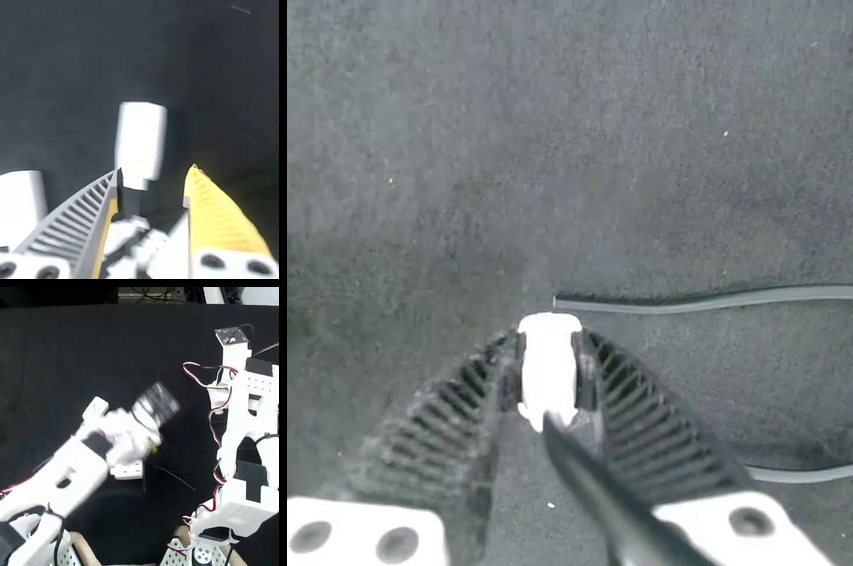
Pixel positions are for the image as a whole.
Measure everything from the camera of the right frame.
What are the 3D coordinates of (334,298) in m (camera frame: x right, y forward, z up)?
(-0.079, 0.182, -0.005)

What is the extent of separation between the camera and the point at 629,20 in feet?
0.531

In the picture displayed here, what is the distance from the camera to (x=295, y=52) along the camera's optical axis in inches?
6.37

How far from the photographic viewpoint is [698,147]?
17.2 centimetres

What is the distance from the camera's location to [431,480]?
0.277ft

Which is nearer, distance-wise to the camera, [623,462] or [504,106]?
[623,462]

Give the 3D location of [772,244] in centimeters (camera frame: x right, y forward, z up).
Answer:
(6.9, 18.1, 1.3)

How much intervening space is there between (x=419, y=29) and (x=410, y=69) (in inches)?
0.47

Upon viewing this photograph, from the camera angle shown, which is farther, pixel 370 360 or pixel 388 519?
pixel 370 360

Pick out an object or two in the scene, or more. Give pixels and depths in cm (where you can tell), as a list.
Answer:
- thin black cable (738, 298)
- small white plug (551, 382): 11.9 cm
- black cloth (386, 141): 16.9 cm

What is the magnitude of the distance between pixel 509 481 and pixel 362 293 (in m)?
0.087

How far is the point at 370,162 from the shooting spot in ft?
0.560

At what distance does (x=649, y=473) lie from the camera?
85 millimetres

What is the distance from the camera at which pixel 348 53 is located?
16.2 cm

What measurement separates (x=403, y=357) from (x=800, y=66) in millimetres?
162

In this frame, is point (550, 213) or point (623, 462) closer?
point (623, 462)

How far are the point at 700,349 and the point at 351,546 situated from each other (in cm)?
14.1

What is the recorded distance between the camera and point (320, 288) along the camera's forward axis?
0.181 m
